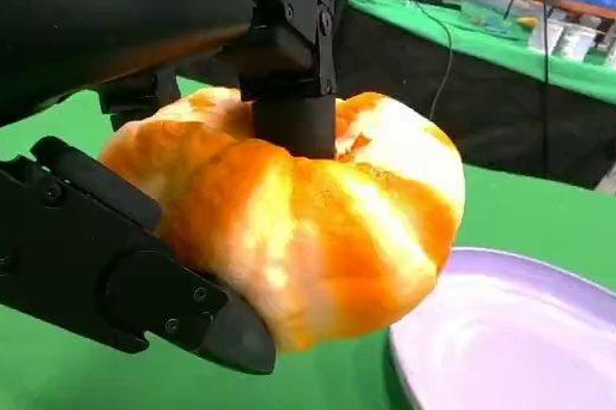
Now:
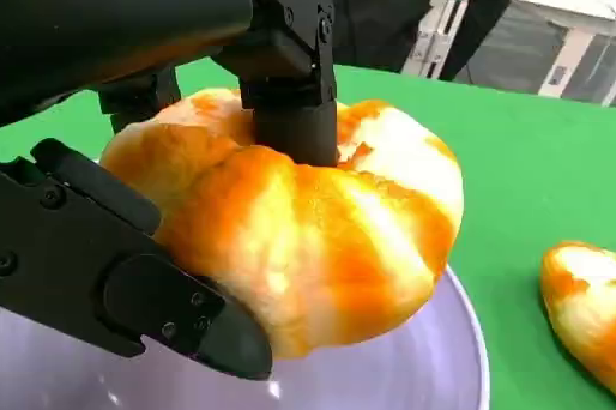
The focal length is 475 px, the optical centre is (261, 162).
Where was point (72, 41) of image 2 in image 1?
on the gripper
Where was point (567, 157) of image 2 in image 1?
out of view
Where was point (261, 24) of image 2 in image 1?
moved
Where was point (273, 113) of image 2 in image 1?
moved
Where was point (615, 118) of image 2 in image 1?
out of view
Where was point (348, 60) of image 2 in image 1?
[536, 170]
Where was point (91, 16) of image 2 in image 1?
on the gripper
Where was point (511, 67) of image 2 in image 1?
out of view
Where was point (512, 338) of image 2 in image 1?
out of view
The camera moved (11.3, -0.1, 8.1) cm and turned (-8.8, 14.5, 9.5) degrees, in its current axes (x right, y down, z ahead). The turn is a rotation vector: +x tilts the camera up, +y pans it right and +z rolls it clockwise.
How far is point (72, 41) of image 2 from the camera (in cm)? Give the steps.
In image 1: it moves with the camera, so can't triangulate
Depth by eye ≈ 6.2 cm
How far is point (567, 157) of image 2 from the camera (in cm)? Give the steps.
In image 1: out of view, so can't triangulate
Depth by eye ≈ 41.3 cm
